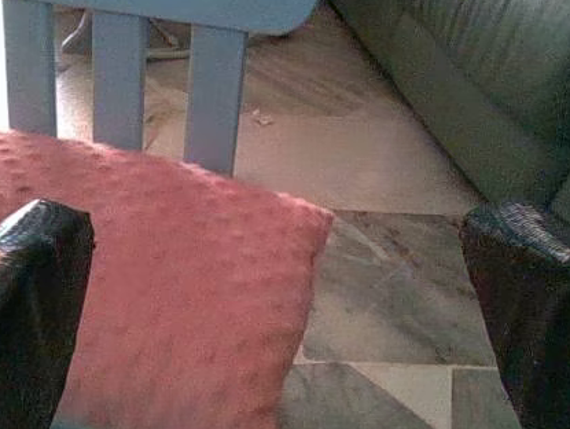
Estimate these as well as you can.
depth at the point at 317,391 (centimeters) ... 74.3
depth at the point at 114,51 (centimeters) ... 45.6
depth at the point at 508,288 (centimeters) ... 9.0
